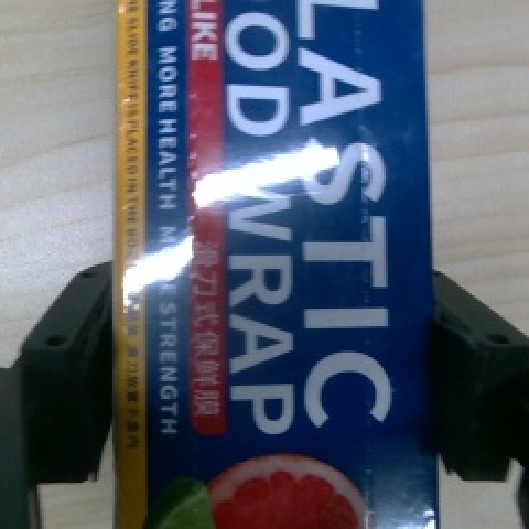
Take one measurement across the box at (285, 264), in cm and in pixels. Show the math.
Physical size ≈ 5.0 cm
Endpoints: (117, 264), (430, 264)
Size in the image = 430 - 117 = 313 px
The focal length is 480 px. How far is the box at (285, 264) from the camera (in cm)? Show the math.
Distance = focal length · physical size / size in the image = 480 · 5.0 / 313 = 7.7 cm
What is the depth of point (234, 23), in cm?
7.8
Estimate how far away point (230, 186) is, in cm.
7.5
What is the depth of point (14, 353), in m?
0.121
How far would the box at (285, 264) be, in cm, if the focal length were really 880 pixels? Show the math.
Distance = focal length · physical size / size in the image = 880 · 5.0 / 313 = 14.1 cm
